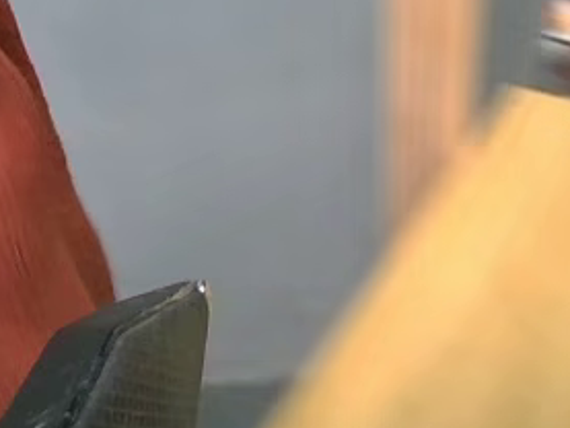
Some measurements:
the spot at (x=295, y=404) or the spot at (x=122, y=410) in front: The spot at (x=122, y=410)
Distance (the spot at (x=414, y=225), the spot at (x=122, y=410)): 29.4 cm
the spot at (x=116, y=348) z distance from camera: 8.1 cm
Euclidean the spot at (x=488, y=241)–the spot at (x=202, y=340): 25.7 cm
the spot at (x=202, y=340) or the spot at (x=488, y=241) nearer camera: The spot at (x=202, y=340)
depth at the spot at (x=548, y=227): 35.4 cm
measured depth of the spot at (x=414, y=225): 36.3 cm
